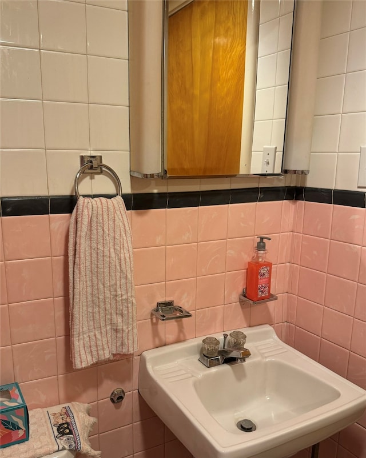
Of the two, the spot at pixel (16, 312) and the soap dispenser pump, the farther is the soap dispenser pump.
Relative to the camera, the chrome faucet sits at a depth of 5.3 ft.
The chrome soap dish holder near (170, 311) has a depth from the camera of 5.3 ft.
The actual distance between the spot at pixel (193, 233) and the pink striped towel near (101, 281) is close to 1.0 ft.
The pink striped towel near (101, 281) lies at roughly 4.8 ft from the camera.
